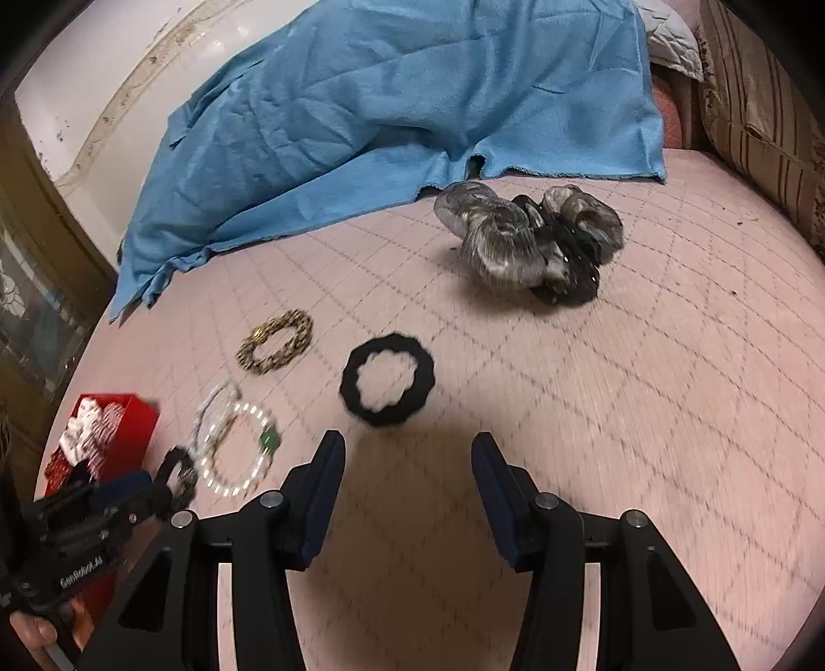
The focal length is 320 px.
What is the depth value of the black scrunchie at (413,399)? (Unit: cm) 16.0 cm.
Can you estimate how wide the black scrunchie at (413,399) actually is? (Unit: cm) 5.3 cm.
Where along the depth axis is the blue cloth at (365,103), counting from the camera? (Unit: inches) 10.3 in.
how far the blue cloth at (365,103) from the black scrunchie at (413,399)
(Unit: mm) 319 mm.
